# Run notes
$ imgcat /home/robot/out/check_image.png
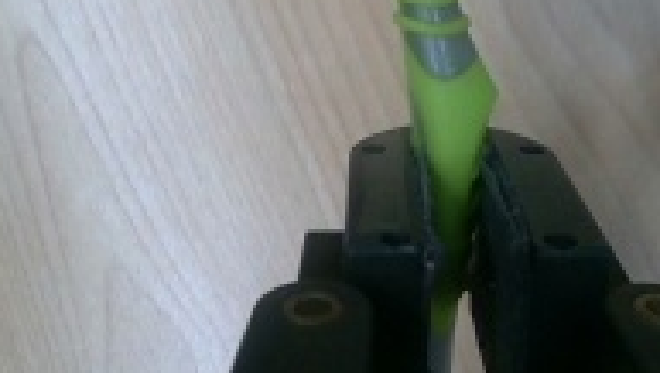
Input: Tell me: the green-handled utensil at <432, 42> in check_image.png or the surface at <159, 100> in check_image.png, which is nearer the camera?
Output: green-handled utensil at <432, 42> in check_image.png
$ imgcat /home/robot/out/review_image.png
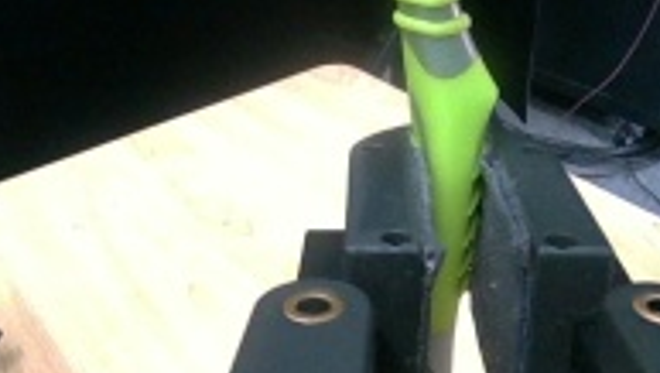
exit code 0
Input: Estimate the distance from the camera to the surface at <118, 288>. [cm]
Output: 42.1
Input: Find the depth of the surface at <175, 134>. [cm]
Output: 56.5
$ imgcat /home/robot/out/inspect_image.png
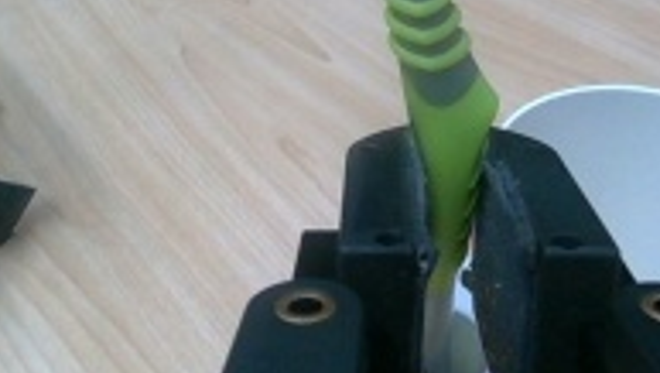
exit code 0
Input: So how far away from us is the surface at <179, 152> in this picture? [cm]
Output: 32.7
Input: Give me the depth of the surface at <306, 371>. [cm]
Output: 6.3
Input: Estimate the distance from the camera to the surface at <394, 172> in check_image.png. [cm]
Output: 9.3
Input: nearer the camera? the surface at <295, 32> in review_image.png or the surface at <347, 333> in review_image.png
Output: surface at <347, 333> in review_image.png
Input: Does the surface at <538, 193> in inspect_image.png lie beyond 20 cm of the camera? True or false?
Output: false
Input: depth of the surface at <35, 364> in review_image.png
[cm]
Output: 37.8
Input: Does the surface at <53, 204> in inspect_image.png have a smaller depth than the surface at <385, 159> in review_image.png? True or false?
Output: false
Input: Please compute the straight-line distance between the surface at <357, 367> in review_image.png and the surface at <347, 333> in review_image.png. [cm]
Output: 0.5
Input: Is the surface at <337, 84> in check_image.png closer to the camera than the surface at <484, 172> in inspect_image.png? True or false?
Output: false
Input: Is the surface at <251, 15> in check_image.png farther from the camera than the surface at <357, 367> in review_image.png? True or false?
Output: true
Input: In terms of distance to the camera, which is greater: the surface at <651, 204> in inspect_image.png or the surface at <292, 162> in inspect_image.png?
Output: surface at <292, 162> in inspect_image.png
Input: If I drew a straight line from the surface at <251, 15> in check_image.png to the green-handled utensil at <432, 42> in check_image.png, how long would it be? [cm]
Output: 9.3
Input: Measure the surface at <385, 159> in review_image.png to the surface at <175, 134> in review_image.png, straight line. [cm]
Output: 48.6
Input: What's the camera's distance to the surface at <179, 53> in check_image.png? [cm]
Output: 17.5
